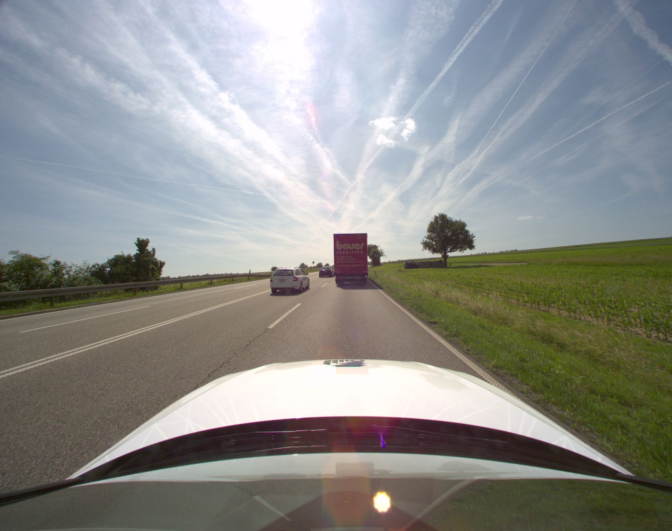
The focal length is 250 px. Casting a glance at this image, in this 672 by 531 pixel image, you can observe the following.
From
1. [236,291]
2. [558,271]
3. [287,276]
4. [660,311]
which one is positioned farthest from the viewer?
[558,271]

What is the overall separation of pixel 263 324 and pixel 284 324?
59 cm

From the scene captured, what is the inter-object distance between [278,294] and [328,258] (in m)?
5.77

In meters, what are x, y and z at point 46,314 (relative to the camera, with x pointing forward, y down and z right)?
(9.52, 1.87, -11.16)

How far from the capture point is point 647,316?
8.18m

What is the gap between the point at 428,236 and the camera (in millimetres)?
55116

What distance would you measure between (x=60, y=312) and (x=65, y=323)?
367 cm

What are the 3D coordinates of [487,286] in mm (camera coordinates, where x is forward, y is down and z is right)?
(19173, 1653, 11191)

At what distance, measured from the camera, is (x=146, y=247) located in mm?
18673

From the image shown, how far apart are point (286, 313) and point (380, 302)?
3.98 meters

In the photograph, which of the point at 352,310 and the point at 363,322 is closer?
the point at 363,322

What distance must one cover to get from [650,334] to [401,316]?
22.4ft

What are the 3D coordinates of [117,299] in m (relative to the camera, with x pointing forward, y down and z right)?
(13.07, 1.83, -11.61)

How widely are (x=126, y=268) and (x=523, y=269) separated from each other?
130 feet

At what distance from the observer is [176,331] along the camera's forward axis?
6087mm

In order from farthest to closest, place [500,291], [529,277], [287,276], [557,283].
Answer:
[529,277] → [557,283] → [500,291] → [287,276]

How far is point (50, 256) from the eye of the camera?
1265 cm

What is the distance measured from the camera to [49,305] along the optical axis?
10.5 m

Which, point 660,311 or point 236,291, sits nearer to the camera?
point 660,311

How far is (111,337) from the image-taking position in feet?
18.7

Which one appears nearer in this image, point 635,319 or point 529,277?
point 635,319

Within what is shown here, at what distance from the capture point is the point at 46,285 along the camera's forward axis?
40.9 ft

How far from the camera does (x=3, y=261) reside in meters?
11.0
